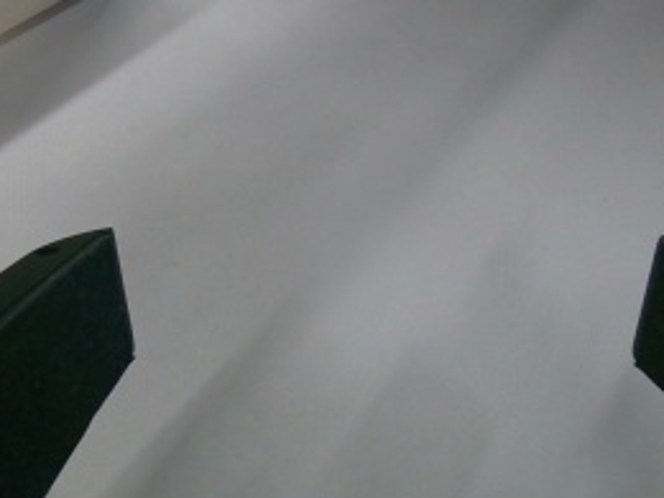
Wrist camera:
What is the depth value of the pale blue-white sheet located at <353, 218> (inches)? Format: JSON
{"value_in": 5.9}
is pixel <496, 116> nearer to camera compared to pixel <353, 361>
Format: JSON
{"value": false}
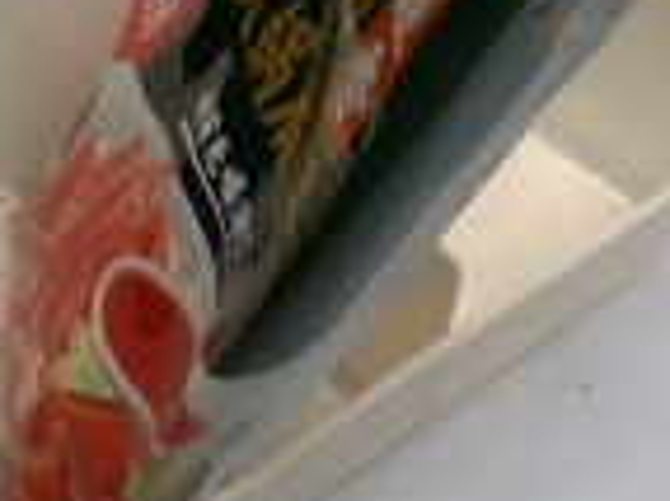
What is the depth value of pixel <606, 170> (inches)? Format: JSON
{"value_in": 13.0}
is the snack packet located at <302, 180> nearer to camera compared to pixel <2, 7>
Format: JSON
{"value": true}
